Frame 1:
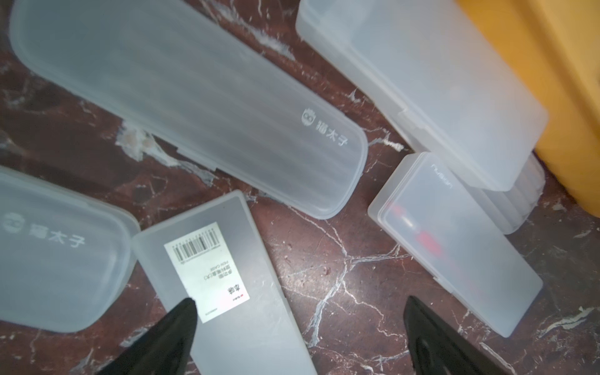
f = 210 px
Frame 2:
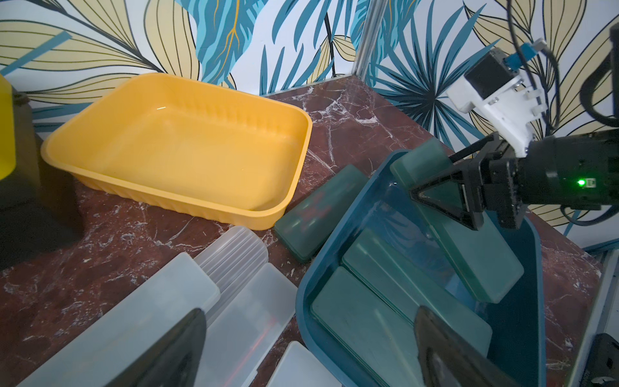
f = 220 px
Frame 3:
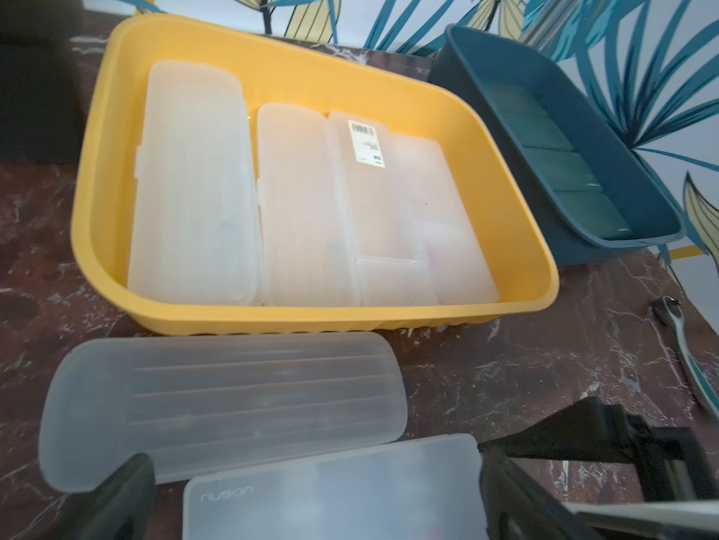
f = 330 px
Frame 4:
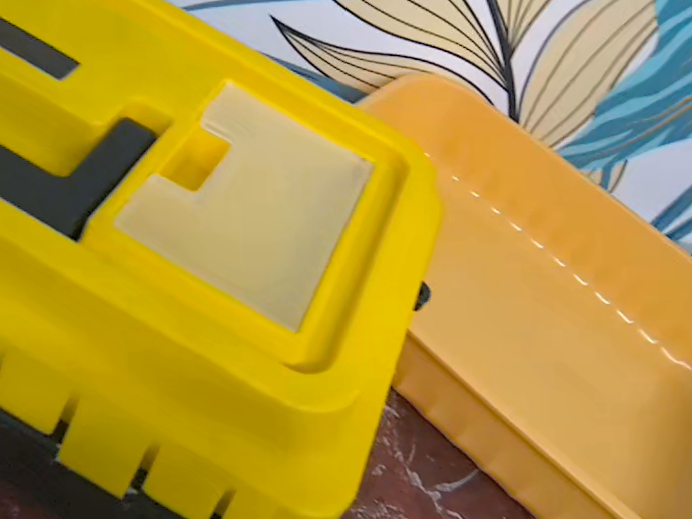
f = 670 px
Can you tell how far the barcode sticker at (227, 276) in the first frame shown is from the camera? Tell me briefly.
Depth: 5.7 inches.
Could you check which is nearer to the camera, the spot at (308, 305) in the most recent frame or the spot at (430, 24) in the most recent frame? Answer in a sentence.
The spot at (308, 305) in the most recent frame is nearer the lens.
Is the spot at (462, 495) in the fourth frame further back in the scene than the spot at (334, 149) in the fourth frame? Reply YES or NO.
YES.
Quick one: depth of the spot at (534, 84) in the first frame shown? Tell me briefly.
Close to 6.0 inches.
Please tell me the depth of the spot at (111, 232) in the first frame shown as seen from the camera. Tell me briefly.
That's 5.2 inches.
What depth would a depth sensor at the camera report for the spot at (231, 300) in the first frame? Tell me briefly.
It's 5.8 inches away.
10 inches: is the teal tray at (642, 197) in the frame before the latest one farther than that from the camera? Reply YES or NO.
YES.
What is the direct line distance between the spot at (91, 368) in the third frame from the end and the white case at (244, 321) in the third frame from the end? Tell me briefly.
Around 5.4 inches.
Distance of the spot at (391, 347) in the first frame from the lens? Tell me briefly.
Depth: 8.3 inches.
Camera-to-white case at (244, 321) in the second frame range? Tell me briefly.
10.1 inches from the camera.
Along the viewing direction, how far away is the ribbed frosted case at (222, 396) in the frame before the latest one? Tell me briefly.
7.7 inches.
